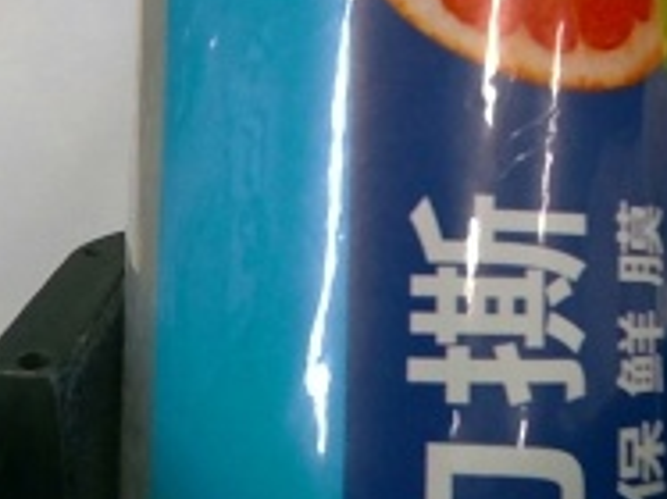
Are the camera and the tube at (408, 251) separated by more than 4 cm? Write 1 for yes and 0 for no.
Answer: 1
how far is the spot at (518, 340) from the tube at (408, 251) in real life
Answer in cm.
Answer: Around 1.2 cm
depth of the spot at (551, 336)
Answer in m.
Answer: Around 0.064 m
